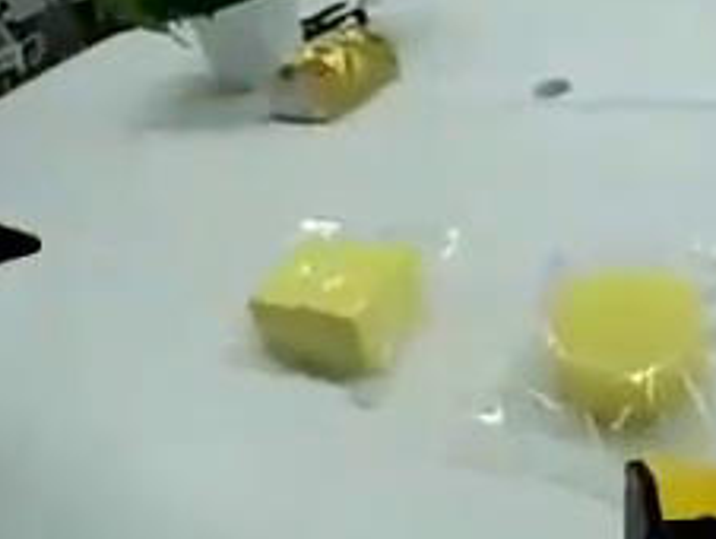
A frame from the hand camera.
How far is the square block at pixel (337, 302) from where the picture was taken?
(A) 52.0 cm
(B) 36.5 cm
B

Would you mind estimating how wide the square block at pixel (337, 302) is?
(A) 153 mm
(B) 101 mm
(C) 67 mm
B

